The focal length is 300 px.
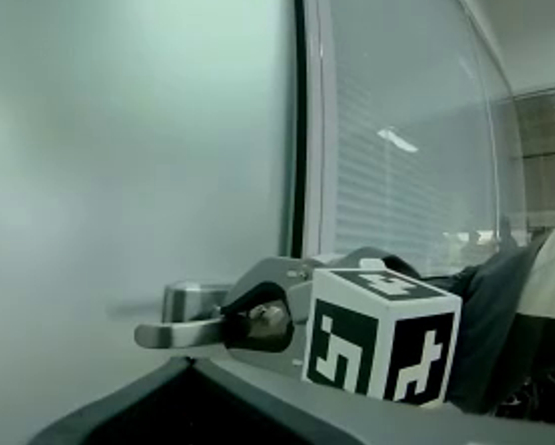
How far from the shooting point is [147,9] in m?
0.29

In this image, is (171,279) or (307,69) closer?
(171,279)

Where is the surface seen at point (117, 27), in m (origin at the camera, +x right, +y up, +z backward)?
(-0.164, 0.221, -0.266)

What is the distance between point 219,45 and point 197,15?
1.95 inches

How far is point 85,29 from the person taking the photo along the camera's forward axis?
241mm

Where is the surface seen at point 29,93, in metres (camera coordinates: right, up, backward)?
(-0.224, 0.126, -0.206)

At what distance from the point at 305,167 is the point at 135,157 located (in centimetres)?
23.1

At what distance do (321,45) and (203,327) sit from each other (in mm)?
457

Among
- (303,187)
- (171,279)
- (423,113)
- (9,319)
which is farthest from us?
(423,113)

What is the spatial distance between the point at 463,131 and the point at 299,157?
0.91m

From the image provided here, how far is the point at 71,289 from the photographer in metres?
0.23

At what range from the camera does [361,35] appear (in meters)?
0.59

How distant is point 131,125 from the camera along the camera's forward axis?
27.7 cm

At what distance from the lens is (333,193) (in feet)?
1.47

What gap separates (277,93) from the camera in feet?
1.37

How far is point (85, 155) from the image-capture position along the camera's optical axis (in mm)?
244

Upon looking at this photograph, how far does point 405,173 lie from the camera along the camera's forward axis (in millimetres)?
668

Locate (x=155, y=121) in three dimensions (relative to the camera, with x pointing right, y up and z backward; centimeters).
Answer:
(-12.7, 11.1, -29.5)

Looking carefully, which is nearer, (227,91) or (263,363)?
(263,363)

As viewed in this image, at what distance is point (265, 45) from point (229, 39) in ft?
0.21

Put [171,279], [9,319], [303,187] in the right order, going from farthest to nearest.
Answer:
[303,187] → [171,279] → [9,319]

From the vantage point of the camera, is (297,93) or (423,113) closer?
(297,93)

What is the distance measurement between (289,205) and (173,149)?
180mm
